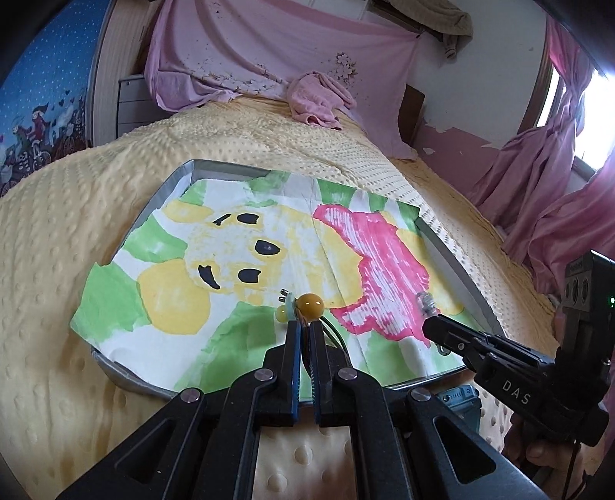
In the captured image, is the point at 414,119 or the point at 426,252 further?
the point at 414,119

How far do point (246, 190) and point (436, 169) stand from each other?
1.46 m

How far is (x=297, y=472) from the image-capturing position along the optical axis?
89mm

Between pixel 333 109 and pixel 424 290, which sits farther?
pixel 333 109

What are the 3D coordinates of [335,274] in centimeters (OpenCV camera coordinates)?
(2.9, 0.6, 21.6)

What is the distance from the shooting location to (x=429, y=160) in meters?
1.32

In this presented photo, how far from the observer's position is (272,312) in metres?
0.16

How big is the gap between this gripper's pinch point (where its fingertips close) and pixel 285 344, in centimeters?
3.5

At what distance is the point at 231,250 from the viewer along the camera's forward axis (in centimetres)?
19.3

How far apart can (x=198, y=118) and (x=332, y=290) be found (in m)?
0.63

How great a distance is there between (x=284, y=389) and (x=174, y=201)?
20.6 centimetres

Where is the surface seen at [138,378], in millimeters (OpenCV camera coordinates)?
(-70, 46, 73)

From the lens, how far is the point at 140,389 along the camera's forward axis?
86 mm

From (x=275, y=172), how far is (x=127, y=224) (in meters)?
0.18

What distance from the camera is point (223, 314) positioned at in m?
0.15

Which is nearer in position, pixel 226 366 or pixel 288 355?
pixel 288 355

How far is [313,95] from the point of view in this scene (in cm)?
87.9

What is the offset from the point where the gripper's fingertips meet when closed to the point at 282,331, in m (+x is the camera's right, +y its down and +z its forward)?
(-0.014, 0.006, 0.020)

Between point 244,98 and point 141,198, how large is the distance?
3.297ft

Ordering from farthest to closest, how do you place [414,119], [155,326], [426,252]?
[414,119] → [426,252] → [155,326]

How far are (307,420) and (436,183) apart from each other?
1.24 m

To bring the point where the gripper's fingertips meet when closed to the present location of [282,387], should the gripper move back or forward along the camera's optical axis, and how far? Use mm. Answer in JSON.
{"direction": "back", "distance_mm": 57}

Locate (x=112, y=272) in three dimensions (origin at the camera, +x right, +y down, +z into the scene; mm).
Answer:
(-105, 2, 98)

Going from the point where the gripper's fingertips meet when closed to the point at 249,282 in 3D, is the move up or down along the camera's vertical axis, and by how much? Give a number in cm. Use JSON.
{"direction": "up", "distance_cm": 2.4}

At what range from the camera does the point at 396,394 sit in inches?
2.71

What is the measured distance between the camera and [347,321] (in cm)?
17.8

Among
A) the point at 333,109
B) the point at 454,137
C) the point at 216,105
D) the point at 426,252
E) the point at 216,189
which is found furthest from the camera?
the point at 454,137
